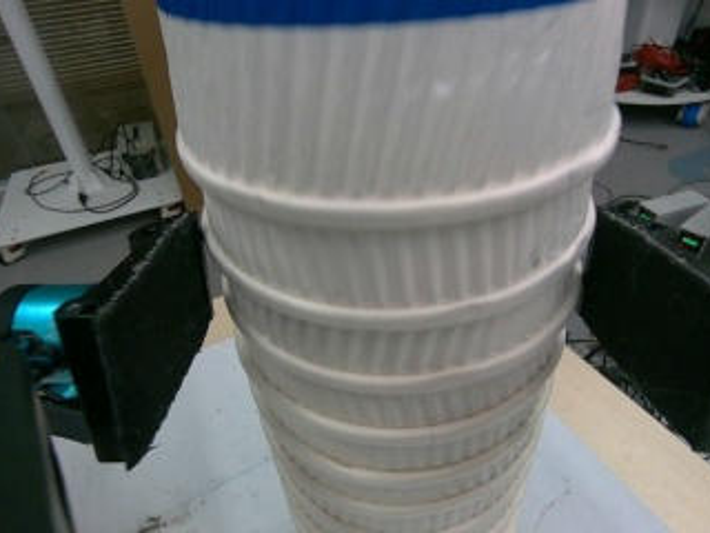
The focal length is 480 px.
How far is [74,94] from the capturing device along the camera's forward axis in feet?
6.758

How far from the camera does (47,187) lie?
2.000 m

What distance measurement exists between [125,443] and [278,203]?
0.045 metres

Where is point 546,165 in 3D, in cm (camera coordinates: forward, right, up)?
(6.9, 2.8, 1.4)

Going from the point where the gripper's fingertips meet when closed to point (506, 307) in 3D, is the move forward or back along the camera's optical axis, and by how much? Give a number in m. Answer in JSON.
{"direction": "back", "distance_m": 0.032}

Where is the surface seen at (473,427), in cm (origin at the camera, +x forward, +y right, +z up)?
(9.6, 2.4, -3.2)

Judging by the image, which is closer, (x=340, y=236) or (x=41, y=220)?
(x=340, y=236)

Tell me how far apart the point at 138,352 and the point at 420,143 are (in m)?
0.054

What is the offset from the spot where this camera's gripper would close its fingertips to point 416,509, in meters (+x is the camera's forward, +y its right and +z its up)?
(0.005, 0.006, -0.053)

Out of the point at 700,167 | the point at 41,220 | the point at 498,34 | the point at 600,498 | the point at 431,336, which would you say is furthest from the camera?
the point at 700,167

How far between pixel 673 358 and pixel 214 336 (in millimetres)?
423

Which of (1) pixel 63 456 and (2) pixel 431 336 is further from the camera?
(1) pixel 63 456

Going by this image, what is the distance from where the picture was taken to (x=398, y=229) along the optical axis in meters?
0.068

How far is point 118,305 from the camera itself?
0.073 meters

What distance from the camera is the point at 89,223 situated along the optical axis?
5.756ft

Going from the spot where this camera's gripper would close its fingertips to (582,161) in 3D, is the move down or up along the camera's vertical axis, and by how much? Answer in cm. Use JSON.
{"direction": "up", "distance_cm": 2.2}

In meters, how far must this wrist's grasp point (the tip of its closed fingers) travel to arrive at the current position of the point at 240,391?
0.315

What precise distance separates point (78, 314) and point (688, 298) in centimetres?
9.3

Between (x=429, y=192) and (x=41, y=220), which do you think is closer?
(x=429, y=192)

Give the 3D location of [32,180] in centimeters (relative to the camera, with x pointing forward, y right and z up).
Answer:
(206.4, -138.8, 36.8)

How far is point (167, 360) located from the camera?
86 millimetres

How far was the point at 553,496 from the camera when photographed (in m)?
0.309

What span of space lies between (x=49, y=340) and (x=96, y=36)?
2382mm

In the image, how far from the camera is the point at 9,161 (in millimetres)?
2189

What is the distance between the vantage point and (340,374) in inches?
3.48

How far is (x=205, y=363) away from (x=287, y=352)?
0.357 meters

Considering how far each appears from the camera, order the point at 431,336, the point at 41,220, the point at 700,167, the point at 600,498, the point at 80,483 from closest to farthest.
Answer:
the point at 431,336 < the point at 600,498 < the point at 80,483 < the point at 41,220 < the point at 700,167
